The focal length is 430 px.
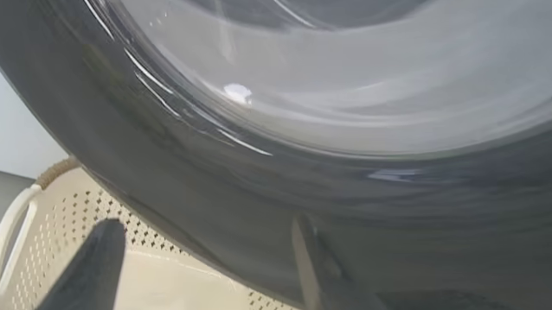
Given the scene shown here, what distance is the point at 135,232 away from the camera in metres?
0.472

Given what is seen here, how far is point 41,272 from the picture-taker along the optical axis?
403mm

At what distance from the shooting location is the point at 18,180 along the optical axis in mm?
473

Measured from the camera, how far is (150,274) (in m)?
0.489
